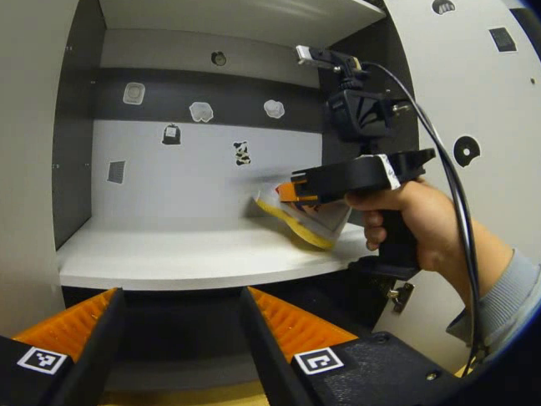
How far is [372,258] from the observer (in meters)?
0.284

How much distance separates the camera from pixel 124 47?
367 mm

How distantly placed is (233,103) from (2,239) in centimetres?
47.9

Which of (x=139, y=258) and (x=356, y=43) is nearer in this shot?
(x=139, y=258)

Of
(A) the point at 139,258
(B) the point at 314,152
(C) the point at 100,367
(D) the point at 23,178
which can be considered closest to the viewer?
(C) the point at 100,367

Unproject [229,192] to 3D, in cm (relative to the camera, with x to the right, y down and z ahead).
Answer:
(-8.3, -2.4, 53.3)

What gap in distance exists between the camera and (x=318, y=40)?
0.486 meters

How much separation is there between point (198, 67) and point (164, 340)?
1.839 feet

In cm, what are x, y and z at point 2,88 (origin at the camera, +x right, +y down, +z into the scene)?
(-14.2, -7.0, 7.6)

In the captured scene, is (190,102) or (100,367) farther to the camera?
(190,102)

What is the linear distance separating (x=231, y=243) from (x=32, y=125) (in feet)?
0.967

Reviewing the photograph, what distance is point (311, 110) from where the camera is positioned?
57.8 cm

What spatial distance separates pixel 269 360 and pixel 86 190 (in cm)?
42.6

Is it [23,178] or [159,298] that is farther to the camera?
[159,298]

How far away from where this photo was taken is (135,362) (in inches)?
11.06

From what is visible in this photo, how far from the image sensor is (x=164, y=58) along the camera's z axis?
40.8 centimetres

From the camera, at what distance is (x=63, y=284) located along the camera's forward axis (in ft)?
0.596

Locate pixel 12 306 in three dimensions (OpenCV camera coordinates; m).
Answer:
(-0.151, 0.085, 0.097)

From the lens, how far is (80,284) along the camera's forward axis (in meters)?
0.188

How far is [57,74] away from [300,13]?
43.4 centimetres

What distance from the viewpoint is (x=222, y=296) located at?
51.2 centimetres

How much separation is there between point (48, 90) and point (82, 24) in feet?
0.619

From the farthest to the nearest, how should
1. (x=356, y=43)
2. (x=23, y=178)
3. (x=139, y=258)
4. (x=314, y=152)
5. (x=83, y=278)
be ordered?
(x=314, y=152)
(x=356, y=43)
(x=139, y=258)
(x=83, y=278)
(x=23, y=178)
